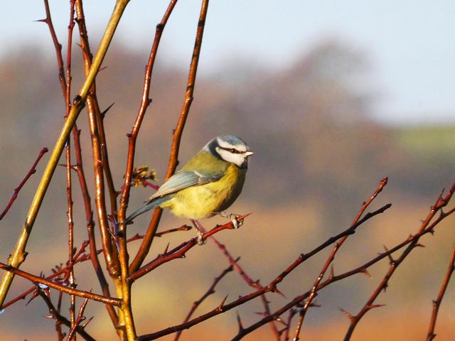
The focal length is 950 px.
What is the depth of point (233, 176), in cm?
70.3
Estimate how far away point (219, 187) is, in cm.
69.3
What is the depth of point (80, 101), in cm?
41.7
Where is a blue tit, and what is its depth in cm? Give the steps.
Position in the image: (205, 182)
Edge pixels: (125, 222), (250, 150)
Span in pixels = √((250 − 125)² + (222 − 150)²) = 144 px
True span ≈ 10.5 cm
Distance from the camera = focal length × true span ÷ span in pixels = 950 × 10.5 ÷ 144 = 69.3 cm
